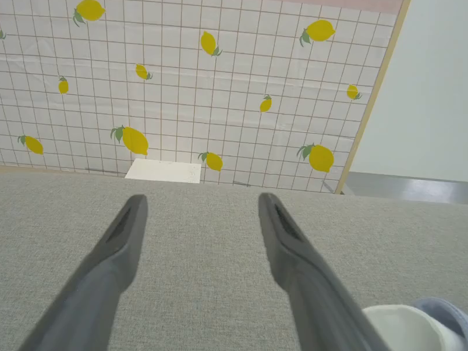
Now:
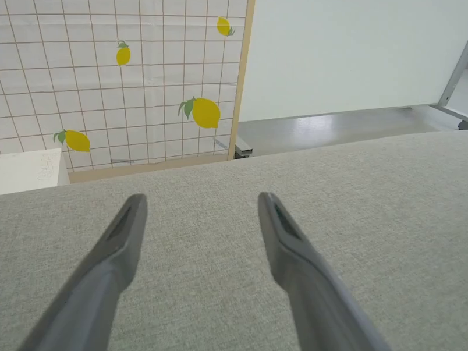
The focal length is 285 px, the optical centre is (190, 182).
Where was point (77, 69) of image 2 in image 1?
[230, 110]
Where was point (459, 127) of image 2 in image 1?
out of view
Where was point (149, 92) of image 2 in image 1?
[278, 134]
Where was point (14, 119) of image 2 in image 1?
[177, 138]
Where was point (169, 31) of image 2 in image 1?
[305, 91]
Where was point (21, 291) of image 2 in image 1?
[241, 223]
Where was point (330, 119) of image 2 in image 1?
[448, 186]
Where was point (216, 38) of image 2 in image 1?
[343, 100]
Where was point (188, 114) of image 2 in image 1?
[305, 156]
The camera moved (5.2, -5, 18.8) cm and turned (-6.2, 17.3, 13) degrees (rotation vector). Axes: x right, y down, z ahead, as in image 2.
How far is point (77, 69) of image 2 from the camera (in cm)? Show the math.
Match in image 1: (230, 110)
Lens distortion: small
With the camera's turn undone = (230, 110) rotated by (6.2, -17.3, -13) degrees = (122, 77)
Shift in x = 122 − 77 = 45 px
Pixels from centre = 122 − 190 = -68 px
Depth = (focal length × move right − pixels from centre × move ahead) / shift = (285 × 5.2 − (-68) × 18.8) / 45 = (1482 − (-1278.4)) / 45 = 2760.4 / 45 = 61.3 cm
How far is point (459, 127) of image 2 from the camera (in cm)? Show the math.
Match in image 1: out of view, so can't triangulate
Estimated depth ≈ 123.9 cm
